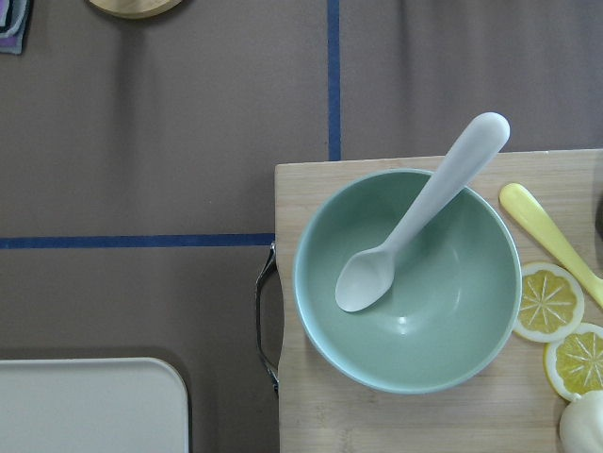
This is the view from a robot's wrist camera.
Find a white spoon. Give the pixel, then the depth in centimeters.

(415, 216), 26.9 cm

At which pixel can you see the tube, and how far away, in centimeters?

Tube not visible.

Distance of the green bowl at (451, 310) relative to the point at (398, 121)?

About 15.8 cm.

Which is at a greater distance from the camera, the point at (114, 299) or the point at (574, 344)?

The point at (114, 299).

